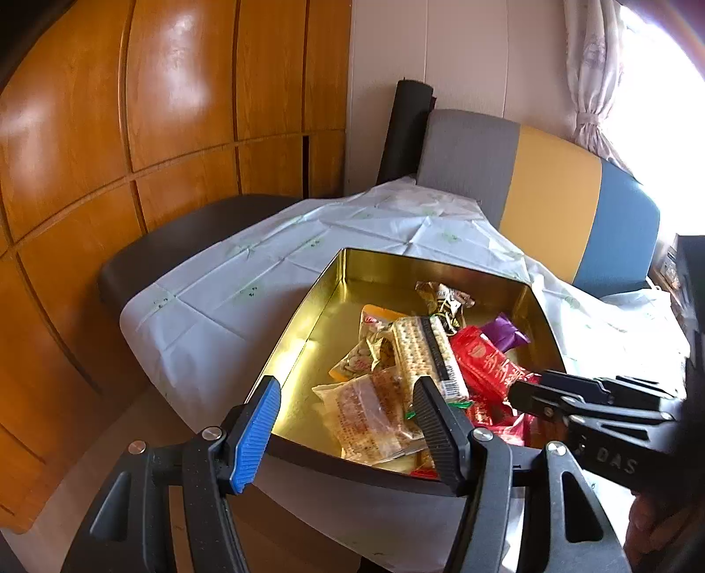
Q1. Depth reading at the white tablecloth at x=211, y=304, in mm? A rough figure will do. Use a full sentence.
A1. The range from the camera to the white tablecloth at x=211, y=304 is 338 millimeters.

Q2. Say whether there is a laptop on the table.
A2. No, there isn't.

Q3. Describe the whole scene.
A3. A tray of wrapped snacks sits on a table covered with a pale, creased cloth, with black gripper fingers in the foreground. Behind the table are a padded backrest with colored panels, a rolled dark object and a curtain beside a bright window. Curved, glossy wood paneling runs along the left.

Q4. Range to the surface at x=345, y=303, in mm? A rough figure will do. Use a full sentence.
A4. The surface at x=345, y=303 has a depth from the camera of 346 millimeters.

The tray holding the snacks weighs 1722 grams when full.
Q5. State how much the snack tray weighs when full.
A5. The snack tray weighs 1722 grams when full.

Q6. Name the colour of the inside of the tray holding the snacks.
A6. Shiny gold

Q7. How far off is the point at x=429, y=353 from whoever took this picture, in mm? A rough figure will do. Use a full sentence.
A7. The camera is separated from the point at x=429, y=353 by 219 millimeters.

Q8. Nearer to camera: the bench backrest at x=551, y=194, or the yellow-edged nut packet at x=368, y=348? Use a full sentence.
A8. Measured from the camera, the closer of the bench backrest at x=551, y=194 and the yellow-edged nut packet at x=368, y=348 is the yellow-edged nut packet.

